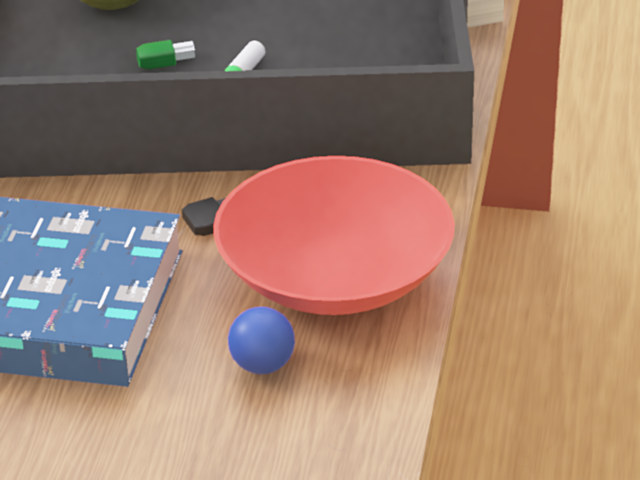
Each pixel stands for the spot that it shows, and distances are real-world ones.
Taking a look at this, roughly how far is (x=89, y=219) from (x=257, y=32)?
28.9cm

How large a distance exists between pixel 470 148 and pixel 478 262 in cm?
95.2

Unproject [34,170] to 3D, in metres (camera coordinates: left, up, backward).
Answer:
(0.195, 0.047, -1.323)

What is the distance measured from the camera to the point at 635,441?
201.8 centimetres

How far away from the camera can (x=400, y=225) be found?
125.0 cm

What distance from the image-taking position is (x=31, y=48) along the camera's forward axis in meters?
1.454

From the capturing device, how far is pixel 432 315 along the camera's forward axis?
1.199 m

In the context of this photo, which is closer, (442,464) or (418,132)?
(418,132)

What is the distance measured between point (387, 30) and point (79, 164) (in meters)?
0.279

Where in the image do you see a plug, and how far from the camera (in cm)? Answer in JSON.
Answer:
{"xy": [163, 54], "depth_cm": 142.0}

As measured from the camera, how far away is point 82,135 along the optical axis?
4.287 feet

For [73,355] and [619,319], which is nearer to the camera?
[73,355]

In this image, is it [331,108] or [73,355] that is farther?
[331,108]

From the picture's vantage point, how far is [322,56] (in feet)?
4.714

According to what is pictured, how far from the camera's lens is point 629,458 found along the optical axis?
1998mm

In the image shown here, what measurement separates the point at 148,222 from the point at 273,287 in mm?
91

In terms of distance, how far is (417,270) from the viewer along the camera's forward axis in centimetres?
121.2

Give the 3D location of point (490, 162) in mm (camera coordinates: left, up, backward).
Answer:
(-203, 92, -2312)
